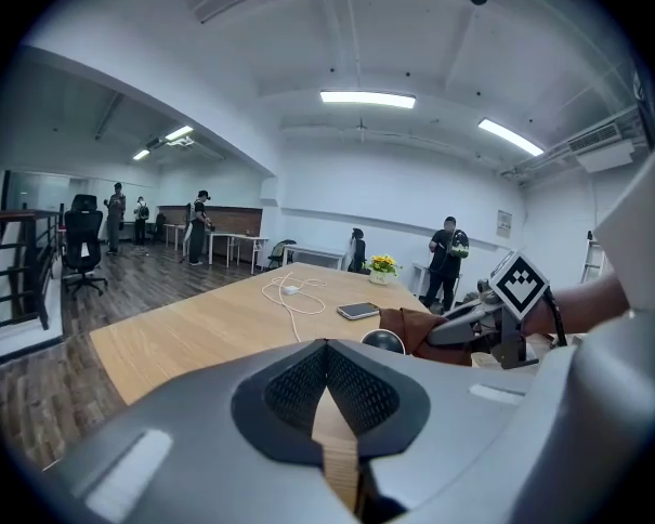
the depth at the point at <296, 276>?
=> 0.85 m
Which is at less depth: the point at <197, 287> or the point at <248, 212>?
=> the point at <197, 287>
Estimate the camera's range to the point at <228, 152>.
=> 3.48 m
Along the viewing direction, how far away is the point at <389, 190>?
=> 2.93 m
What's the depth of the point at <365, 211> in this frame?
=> 3.09 m
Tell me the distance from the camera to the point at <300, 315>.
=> 0.45 m
